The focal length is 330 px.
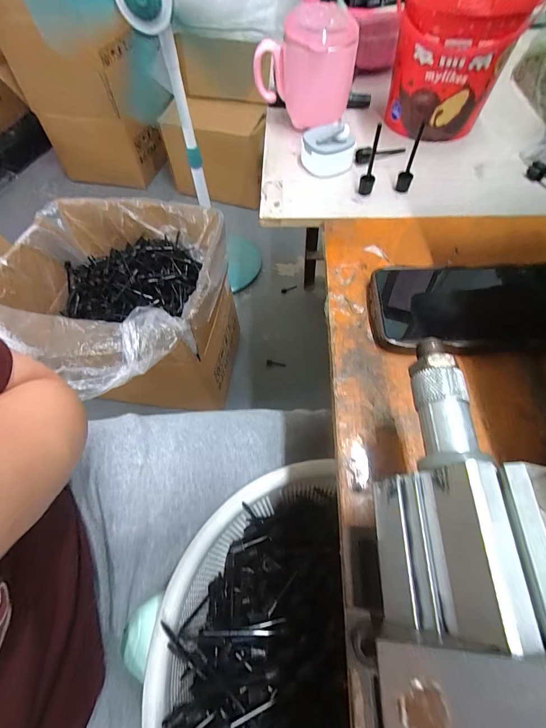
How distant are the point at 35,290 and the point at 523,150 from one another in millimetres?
948

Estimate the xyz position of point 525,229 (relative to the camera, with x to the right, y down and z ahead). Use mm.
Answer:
(232, -123, 303)

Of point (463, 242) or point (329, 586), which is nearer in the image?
point (463, 242)

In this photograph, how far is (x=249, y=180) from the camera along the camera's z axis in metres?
1.425

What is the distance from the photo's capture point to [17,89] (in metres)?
1.386

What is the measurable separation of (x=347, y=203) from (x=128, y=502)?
0.371 meters

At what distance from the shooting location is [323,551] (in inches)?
14.40

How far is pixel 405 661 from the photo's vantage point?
0.090 m

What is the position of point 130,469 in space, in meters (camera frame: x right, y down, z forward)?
(-0.144, 0.107, 0.334)

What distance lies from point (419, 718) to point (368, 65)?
2.146ft

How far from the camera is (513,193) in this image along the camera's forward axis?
1.148 feet

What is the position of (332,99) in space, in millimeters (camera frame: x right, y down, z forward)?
(74, -331, 415)

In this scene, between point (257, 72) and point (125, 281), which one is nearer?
point (257, 72)

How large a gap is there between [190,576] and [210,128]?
1.452 m

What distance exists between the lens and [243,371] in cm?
107.7

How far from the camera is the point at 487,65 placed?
1.080 ft

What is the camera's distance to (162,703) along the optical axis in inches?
11.35

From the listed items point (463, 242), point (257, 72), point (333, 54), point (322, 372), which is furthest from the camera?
point (322, 372)

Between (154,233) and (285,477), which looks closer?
(285,477)

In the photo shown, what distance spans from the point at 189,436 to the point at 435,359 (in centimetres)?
29.3

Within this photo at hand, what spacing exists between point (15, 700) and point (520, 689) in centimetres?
28.8

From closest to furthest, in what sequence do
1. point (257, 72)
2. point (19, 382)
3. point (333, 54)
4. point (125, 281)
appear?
1. point (19, 382)
2. point (333, 54)
3. point (257, 72)
4. point (125, 281)

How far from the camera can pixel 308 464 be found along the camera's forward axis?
15.18 inches
